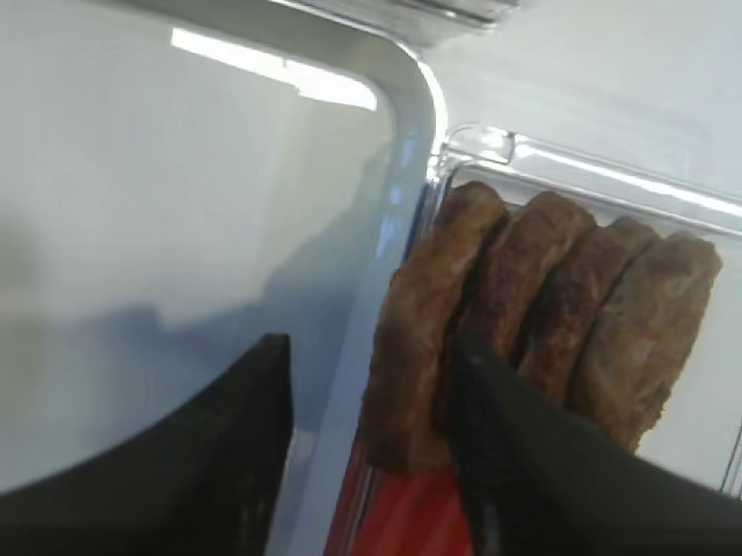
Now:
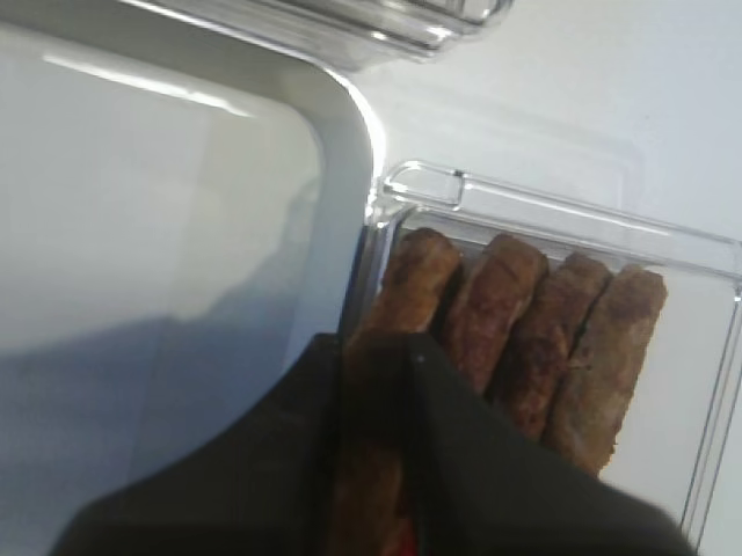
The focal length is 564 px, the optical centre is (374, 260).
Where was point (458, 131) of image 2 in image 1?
[523, 103]
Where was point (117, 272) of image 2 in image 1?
[221, 215]
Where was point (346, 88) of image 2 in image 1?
[414, 60]
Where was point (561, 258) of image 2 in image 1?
[610, 220]
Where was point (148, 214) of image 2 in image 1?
[247, 168]
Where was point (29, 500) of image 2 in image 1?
[145, 395]
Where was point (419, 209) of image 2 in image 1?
[472, 164]
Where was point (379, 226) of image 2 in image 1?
[436, 180]
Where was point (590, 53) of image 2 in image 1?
[661, 30]
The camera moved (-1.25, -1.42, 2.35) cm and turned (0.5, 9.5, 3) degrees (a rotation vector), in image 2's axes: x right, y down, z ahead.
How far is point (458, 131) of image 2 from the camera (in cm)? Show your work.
Same point in image 1: (523, 103)
Lens distortion: small
Without the rotation = (523, 103) rotated by (-0.5, -9.5, -3) degrees = (418, 108)
Parallax in x = 418 - 458 = -40 px
Pixels from centre = 418 - 374 = 44 px
Depth = (focal length * move right - pixels from centre * move ahead) / parallax = (564 * (-1.25) - 44 * 2.35) / (-40) = (-705 - 103.4) / (-40) = -808.4 / (-40) = 20.2 cm
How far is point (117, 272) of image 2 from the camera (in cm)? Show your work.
Same point in image 1: (221, 215)
Lens distortion: small
Without the rotation = (221, 215) rotated by (-0.5, -9.5, -3) degrees = (113, 228)
Parallax in y = 228 - 272 = -44 px
Pixels from centre = 228 - 260 = -32 px
Depth = (focal length * move down - pixels from centre * move ahead) / parallax = (564 * (-1.42) - (-32) * 2.35) / (-44) = (-800.88 - (-75.2)) / (-44) = -725.68 / (-44) = 16.5 cm
